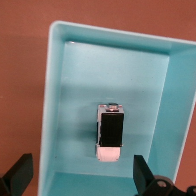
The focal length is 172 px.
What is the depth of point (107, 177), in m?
0.396
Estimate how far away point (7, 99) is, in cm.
34.3
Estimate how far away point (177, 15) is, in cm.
33.8
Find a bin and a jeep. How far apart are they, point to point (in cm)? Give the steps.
Bin: at (47, 100), depth ≈ 26.7 cm
Jeep: at (110, 132), depth ≈ 32.0 cm
Gap in the image plane ≈ 11.8 cm
Depth gap = 32.0 − 26.7 = 5.3 cm
Distance = √(gap in the image plane² + depth gap²) = √(11.8² + 5.3²) = 12.9 cm
